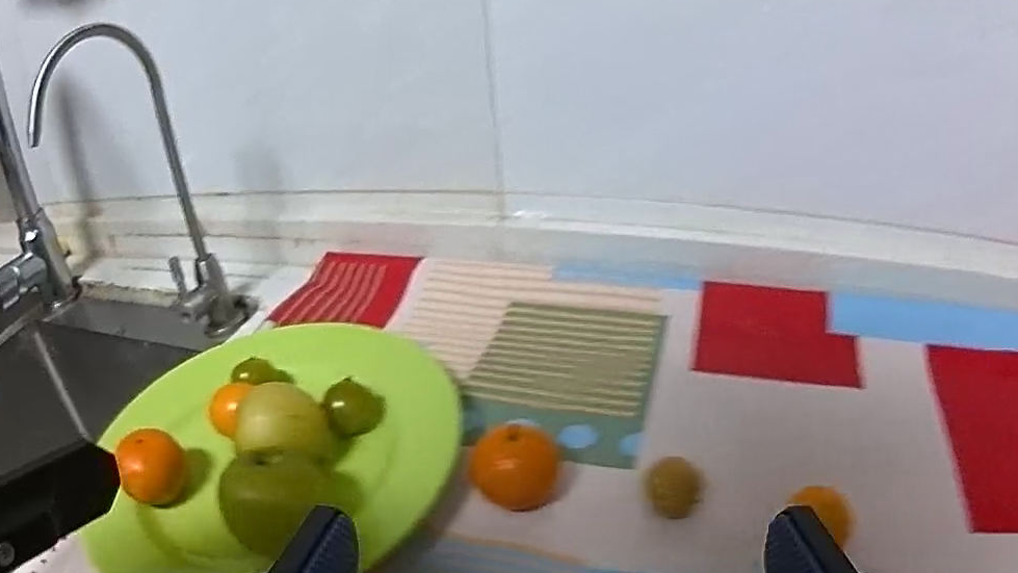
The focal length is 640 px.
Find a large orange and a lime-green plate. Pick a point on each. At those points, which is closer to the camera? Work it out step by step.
Large orange: pixel (514, 457), depth ≈ 27.7 cm
Lime-green plate: pixel (174, 561), depth ≈ 24.8 cm
Depths: 24.8 < 27.7
Answer: lime-green plate
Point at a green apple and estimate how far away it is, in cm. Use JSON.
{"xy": [266, 494], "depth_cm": 23.9}
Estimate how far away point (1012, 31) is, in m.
0.295
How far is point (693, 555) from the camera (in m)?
0.263
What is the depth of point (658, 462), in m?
0.284
